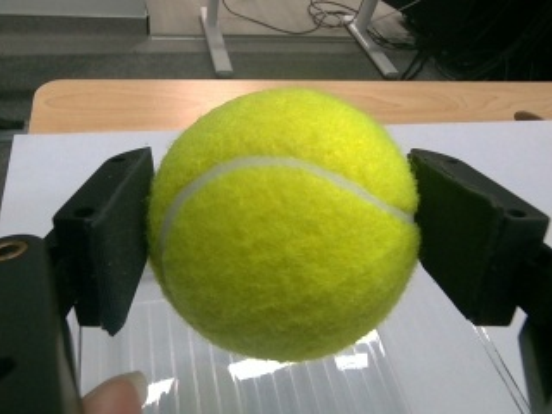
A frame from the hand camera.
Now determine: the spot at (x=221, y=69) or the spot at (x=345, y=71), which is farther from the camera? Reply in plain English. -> Of the spot at (x=221, y=69) and the spot at (x=345, y=71), the one with the larger depth is the spot at (x=345, y=71).
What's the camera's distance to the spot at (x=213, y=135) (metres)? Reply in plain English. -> The camera is separated from the spot at (x=213, y=135) by 0.09 m.
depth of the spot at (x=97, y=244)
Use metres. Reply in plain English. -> From the lens, the spot at (x=97, y=244) is about 0.07 m away.
